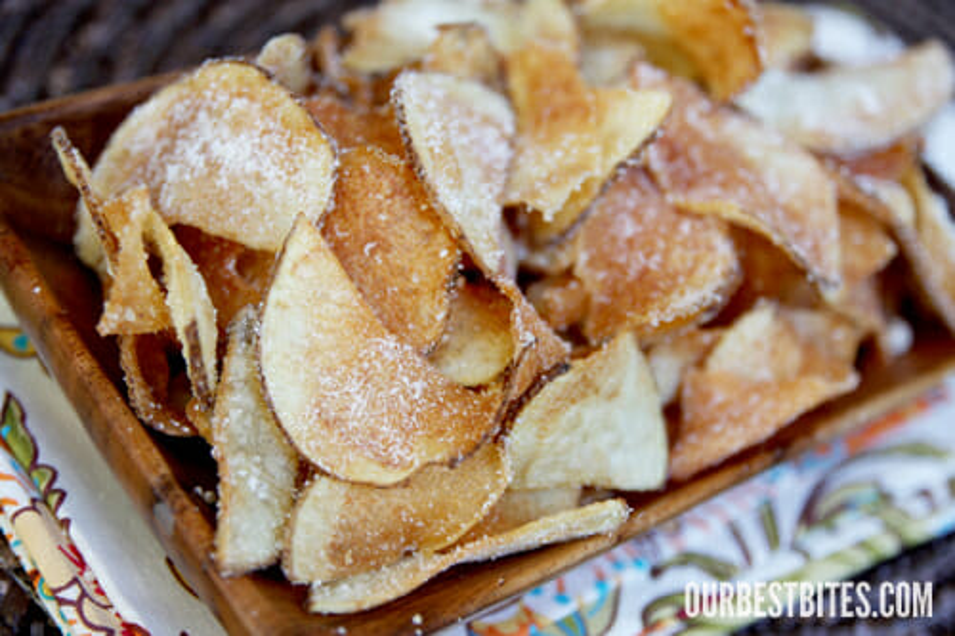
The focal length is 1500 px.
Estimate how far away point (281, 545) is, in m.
0.28
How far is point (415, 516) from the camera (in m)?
0.29
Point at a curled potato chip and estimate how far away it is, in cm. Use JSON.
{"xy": [465, 552], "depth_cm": 28.1}
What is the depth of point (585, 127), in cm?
33.1
